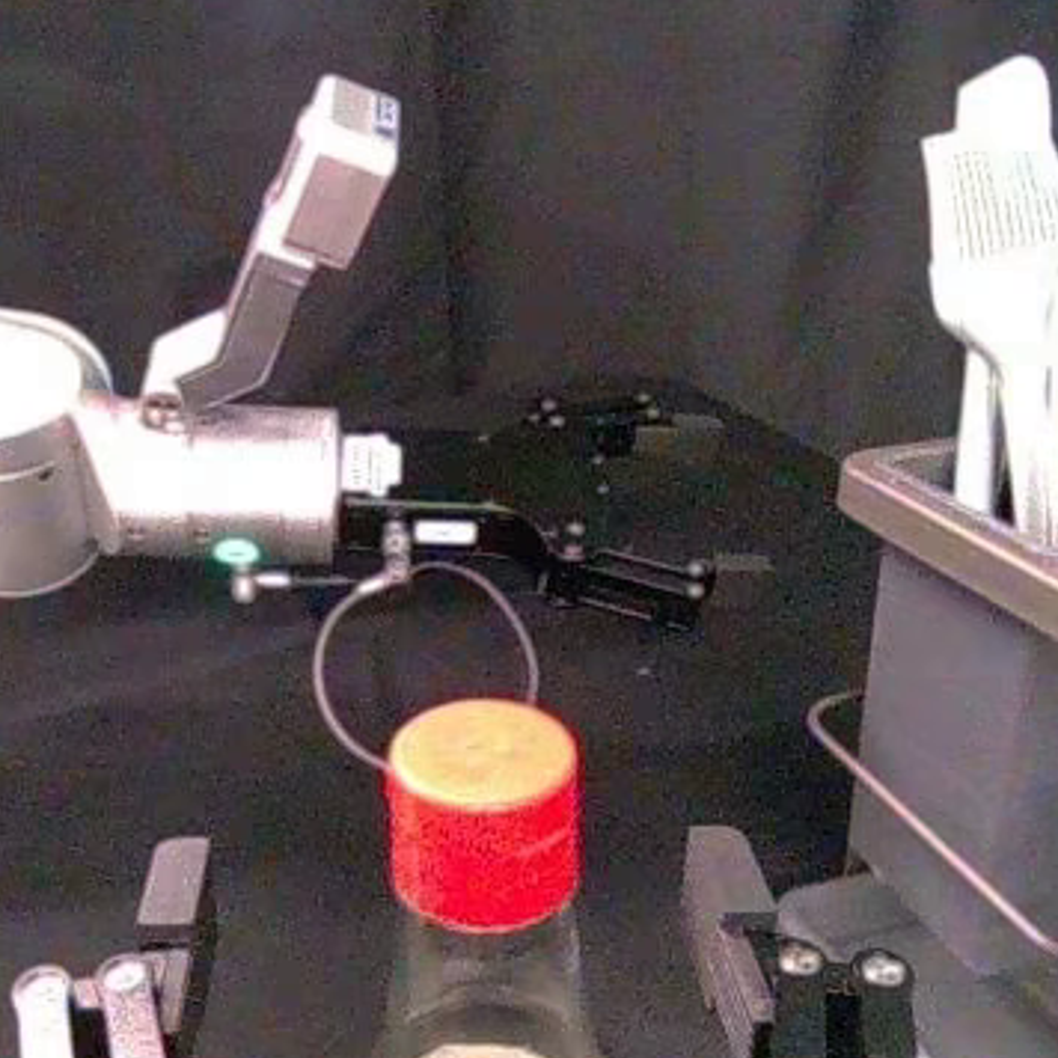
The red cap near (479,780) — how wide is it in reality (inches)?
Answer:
1.1 in
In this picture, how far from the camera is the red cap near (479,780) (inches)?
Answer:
6.8 in
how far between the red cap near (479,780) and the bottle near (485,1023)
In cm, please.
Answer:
3.9 cm
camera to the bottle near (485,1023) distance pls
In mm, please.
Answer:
177 mm
